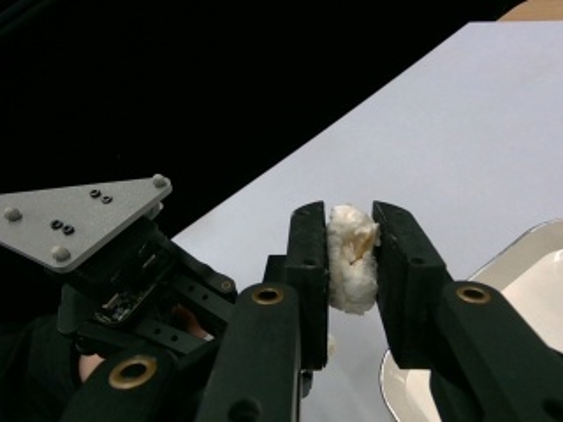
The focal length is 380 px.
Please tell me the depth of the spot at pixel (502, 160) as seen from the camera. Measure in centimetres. I'd estimate 28.5 centimetres.
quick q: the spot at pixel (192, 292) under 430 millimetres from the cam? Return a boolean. True
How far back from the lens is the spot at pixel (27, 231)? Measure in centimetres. 16.6 centimetres or so.
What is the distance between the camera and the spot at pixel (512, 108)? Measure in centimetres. 32.2 centimetres or so.
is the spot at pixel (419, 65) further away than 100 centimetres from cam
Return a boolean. False
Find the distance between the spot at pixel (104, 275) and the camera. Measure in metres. Estimated at 0.179 metres.
